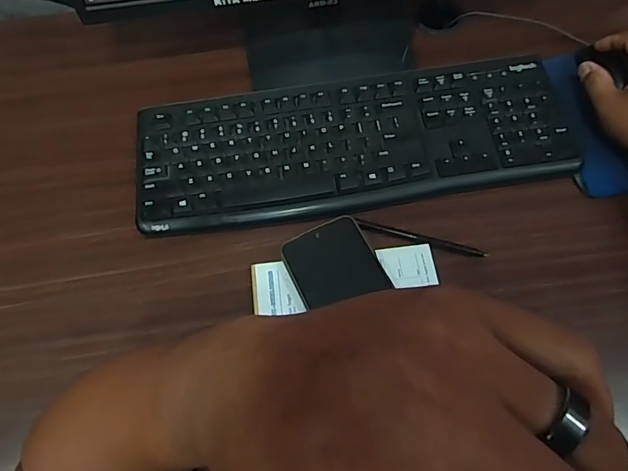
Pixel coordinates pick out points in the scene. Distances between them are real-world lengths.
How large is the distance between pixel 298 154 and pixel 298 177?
0.085ft

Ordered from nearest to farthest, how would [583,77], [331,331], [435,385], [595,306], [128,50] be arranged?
1. [435,385]
2. [331,331]
3. [595,306]
4. [583,77]
5. [128,50]

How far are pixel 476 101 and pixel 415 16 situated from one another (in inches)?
5.62

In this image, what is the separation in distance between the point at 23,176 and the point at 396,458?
530mm

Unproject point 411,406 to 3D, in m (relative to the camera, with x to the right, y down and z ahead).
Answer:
(0.020, 0.036, 0.094)

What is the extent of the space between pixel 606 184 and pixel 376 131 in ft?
0.76

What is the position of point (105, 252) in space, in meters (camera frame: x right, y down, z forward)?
(-0.207, 0.016, 0.444)

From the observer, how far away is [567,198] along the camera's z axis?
0.45 m

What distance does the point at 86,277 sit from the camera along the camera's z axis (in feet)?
1.42

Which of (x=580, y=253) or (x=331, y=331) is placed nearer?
(x=331, y=331)

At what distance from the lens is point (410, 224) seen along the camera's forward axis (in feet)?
1.42

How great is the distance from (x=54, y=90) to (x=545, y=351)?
58.8 centimetres

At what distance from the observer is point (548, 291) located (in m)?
0.42

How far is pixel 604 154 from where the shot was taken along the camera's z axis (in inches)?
17.80

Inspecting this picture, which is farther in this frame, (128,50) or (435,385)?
(128,50)

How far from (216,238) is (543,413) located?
0.37 m

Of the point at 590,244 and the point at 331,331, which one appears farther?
the point at 590,244

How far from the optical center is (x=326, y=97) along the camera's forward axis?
18.67 inches

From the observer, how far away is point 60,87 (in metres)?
0.53

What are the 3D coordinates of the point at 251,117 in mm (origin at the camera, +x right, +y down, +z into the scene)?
(-66, -124, 470)

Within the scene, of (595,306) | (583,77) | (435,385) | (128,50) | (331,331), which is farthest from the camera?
(128,50)

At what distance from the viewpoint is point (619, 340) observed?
391 millimetres

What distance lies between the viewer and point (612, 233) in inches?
16.81
